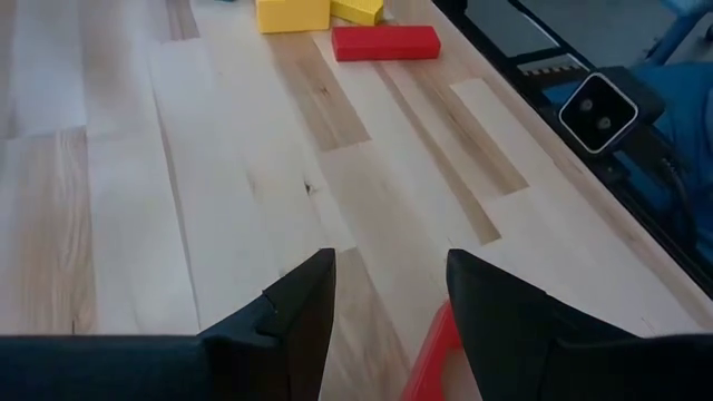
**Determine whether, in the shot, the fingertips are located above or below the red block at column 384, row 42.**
below

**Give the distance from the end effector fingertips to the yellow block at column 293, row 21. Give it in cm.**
around 27.5 centimetres

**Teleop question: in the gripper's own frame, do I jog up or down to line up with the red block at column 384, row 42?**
up

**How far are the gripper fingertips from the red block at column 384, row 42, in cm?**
around 24.4 centimetres

